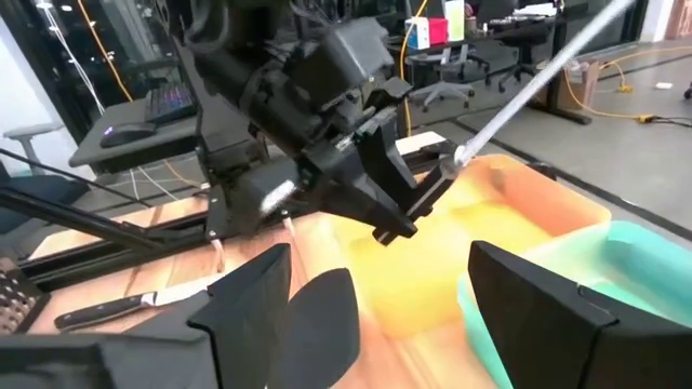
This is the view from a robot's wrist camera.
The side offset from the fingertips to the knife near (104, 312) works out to 31 cm to the left.
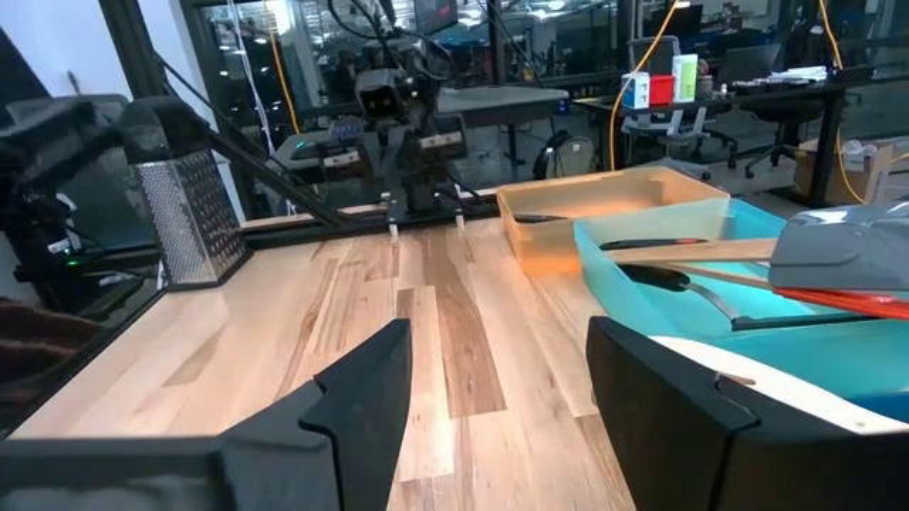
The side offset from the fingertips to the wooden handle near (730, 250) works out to 19 cm to the right.
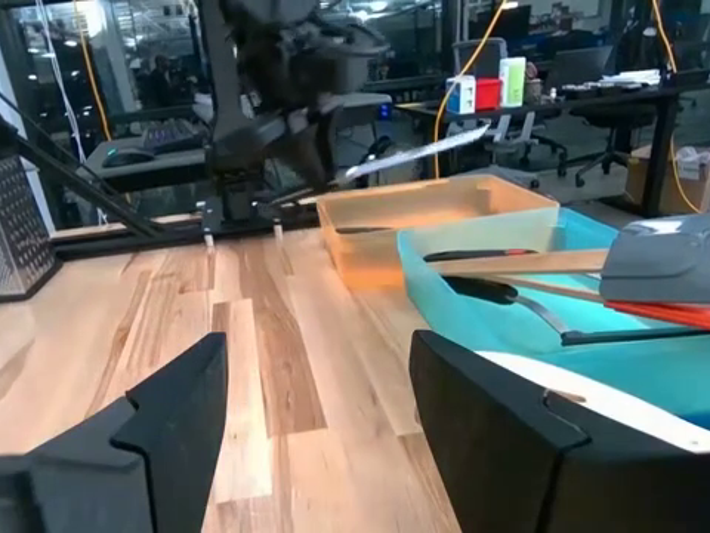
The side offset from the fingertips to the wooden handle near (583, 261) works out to 20 cm to the right.
